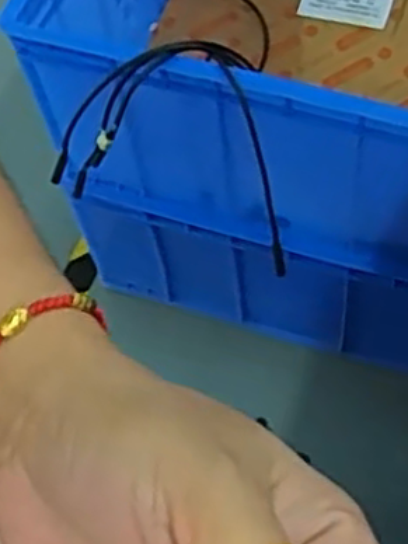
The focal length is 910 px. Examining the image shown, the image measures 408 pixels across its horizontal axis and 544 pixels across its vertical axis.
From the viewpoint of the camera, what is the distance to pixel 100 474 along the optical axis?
0.234m

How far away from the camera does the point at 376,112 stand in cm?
70.8

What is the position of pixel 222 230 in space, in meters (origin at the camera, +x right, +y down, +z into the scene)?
(0.019, -0.043, 0.925)

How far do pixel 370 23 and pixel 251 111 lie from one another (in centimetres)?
25.4

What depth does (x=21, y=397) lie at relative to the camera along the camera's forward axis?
26.6cm

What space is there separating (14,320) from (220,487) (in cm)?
8.9

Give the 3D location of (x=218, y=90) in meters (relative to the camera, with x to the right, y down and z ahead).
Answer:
(0.012, -0.154, 0.758)

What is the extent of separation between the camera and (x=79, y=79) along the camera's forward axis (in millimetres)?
798

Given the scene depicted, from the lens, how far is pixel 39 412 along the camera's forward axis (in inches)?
10.15

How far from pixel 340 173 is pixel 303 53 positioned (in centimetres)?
20.5

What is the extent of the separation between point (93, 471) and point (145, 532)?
0.020 metres

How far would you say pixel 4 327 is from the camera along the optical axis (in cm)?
27.7

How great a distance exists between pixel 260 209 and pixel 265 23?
0.735 ft

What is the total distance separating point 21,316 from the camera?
0.912 ft

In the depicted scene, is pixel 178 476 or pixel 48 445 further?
pixel 48 445

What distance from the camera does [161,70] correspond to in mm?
755

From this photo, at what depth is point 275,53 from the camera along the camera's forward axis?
0.960 metres

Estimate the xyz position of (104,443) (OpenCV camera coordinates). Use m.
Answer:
(-0.025, 0.043, 0.237)

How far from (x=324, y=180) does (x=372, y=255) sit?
10.6cm
